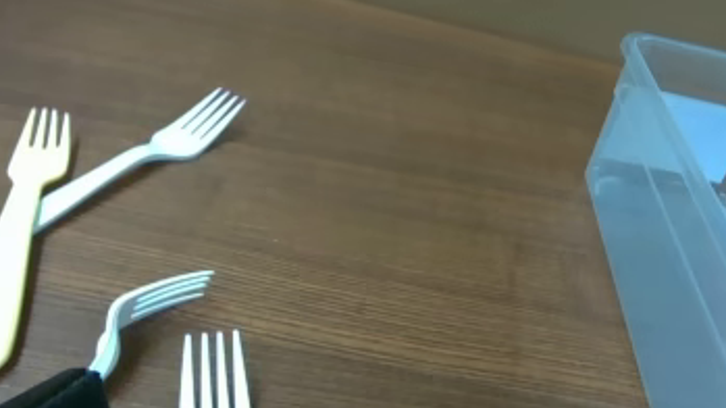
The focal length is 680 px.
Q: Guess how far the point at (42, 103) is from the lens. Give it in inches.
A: About 15.7 inches
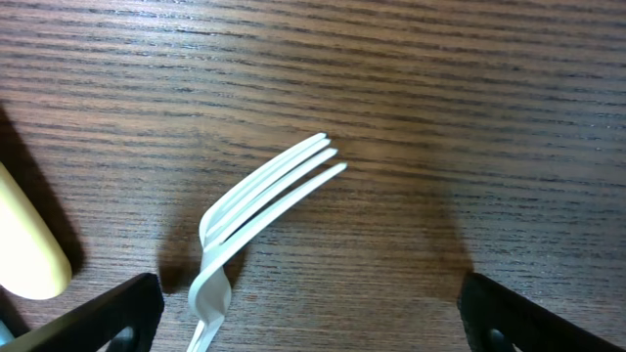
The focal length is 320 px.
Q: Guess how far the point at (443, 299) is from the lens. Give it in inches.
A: About 3.9 inches
